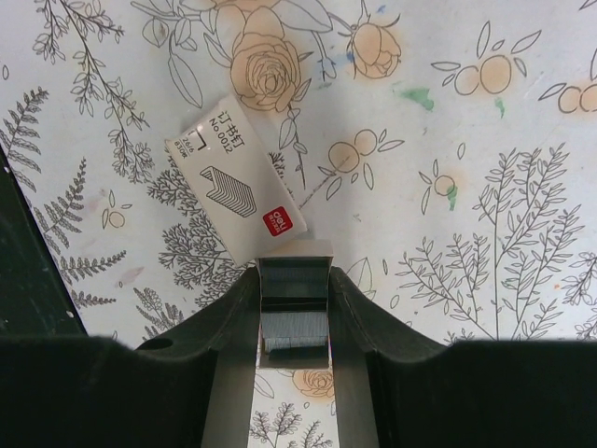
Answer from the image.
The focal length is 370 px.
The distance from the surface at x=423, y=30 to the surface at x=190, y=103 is 3 inches.
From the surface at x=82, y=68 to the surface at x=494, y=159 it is 6 inches.
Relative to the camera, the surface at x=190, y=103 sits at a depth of 5 inches.
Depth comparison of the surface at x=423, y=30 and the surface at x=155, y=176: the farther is the surface at x=155, y=176.
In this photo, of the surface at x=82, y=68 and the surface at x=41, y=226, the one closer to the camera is the surface at x=82, y=68.
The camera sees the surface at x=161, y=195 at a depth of 6 inches.
